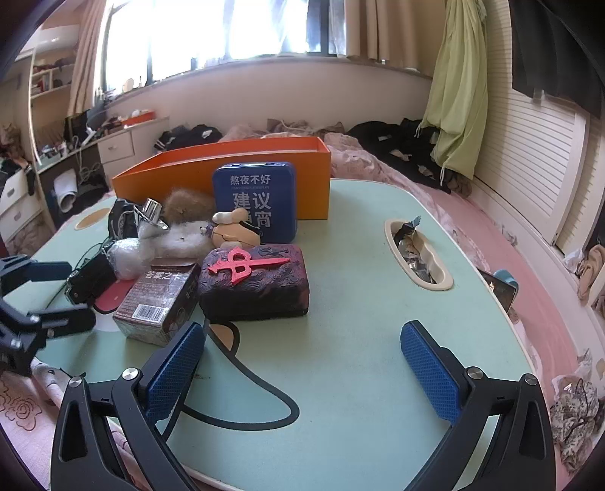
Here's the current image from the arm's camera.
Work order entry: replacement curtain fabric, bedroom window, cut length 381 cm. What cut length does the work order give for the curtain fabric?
381 cm.
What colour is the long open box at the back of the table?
Orange.
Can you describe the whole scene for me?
A pale green table stands in a cluttered bedroom, with a group of small items and an open box on its left side. Behind it are a bed with rumpled bedding and dark clothes, a bright window with curtains, and white louvred doors on the right. Gripper jaws with blue pads reach in from the bottom edge.
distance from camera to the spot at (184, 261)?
It's about 13.5 cm away.
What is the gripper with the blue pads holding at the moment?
The gripper is open and does not appear to be holding anything.
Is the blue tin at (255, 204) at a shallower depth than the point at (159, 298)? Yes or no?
No.
